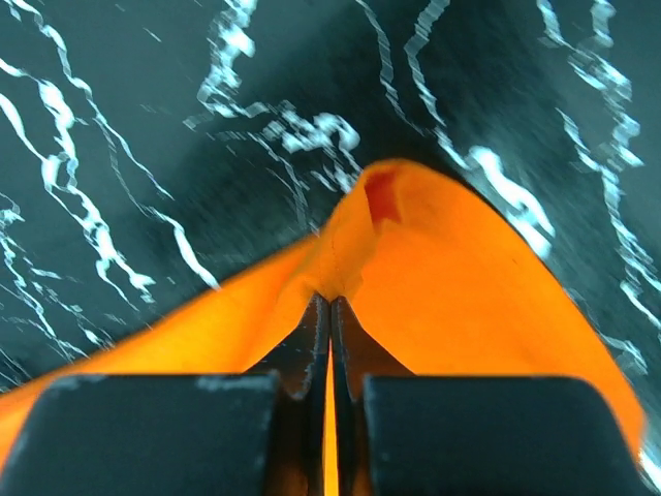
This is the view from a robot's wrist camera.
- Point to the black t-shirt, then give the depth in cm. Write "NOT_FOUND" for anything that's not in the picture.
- NOT_FOUND
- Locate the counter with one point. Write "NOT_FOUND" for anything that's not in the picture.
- (156, 103)
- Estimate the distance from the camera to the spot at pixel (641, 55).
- 14.1 centimeters
